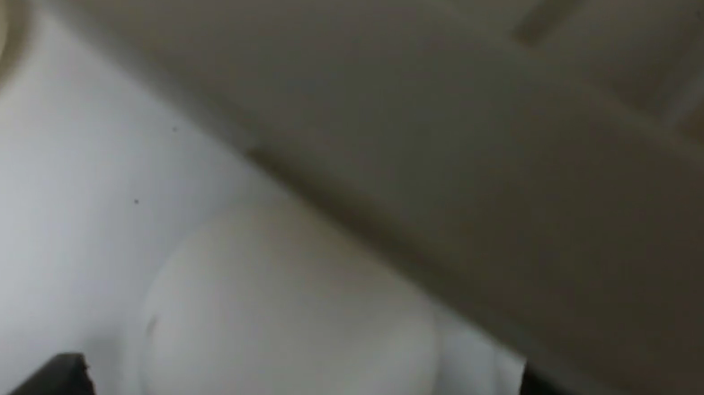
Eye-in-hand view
- camera-to-surface at (413, 2) distance: 15.7 cm
- the surface at (405, 82) vs the surface at (238, 371) closest: the surface at (238, 371)
- depth of the surface at (270, 174): 14.6 cm
- the surface at (66, 14) observed depth: 15.8 cm
- the surface at (397, 183) distance from lens: 13.7 cm
- the surface at (124, 24) depth estimate: 15.2 cm
